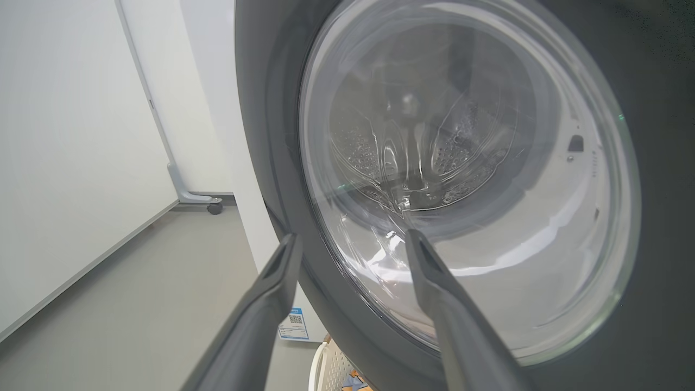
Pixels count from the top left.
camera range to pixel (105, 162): 82 centimeters
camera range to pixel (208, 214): 115 centimeters
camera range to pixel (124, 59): 86 centimeters
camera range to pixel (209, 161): 108 centimeters
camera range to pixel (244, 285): 76 centimeters
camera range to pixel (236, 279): 79 centimeters
